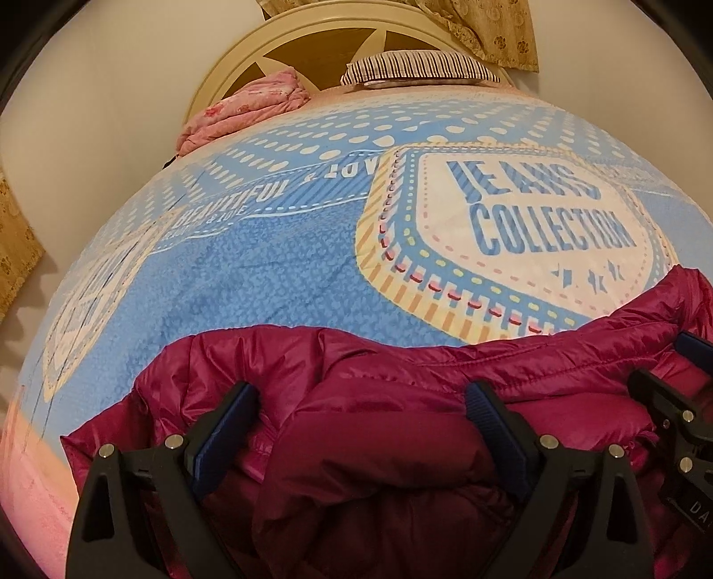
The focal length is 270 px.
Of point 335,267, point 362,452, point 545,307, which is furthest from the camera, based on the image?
point 335,267

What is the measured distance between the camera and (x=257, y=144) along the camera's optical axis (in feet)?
1.528

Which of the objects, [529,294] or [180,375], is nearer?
[180,375]

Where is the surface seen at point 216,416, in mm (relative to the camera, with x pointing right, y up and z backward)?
(-48, -37, -78)

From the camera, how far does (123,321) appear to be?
18.0 centimetres

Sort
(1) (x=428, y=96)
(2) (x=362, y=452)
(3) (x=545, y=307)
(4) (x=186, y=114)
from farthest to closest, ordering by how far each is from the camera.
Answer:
(4) (x=186, y=114) → (1) (x=428, y=96) → (3) (x=545, y=307) → (2) (x=362, y=452)

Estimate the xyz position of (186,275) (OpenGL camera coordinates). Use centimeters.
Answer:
(-14.4, 2.6, -19.6)

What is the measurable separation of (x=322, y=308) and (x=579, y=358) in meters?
0.131

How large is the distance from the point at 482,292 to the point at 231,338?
0.415 feet

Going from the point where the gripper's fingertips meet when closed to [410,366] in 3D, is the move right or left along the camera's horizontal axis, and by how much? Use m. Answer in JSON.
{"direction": "right", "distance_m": 0.020}

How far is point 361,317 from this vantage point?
5.48 inches

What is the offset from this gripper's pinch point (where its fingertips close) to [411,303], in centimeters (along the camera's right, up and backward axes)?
(2.7, 3.6, -0.8)

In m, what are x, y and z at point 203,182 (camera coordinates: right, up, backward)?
(-0.268, 0.214, -0.382)

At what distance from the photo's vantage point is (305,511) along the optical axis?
65 mm

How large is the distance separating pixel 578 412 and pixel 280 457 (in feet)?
0.364

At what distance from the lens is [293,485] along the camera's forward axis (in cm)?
6.6

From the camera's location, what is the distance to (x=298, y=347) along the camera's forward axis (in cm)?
10.7

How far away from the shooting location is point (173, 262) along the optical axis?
218 millimetres

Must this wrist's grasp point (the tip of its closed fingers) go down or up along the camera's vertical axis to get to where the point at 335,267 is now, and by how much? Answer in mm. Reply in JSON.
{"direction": "up", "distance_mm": 59}

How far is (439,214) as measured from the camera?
0.183 meters

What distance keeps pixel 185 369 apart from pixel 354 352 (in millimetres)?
81

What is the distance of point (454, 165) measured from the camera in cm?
23.4

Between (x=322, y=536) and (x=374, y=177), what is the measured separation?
26.3 cm

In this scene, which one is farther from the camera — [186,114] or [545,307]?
[186,114]

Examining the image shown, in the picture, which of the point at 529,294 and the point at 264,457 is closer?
the point at 264,457

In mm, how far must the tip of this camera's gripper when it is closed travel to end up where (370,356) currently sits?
31

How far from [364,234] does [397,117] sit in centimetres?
37.3
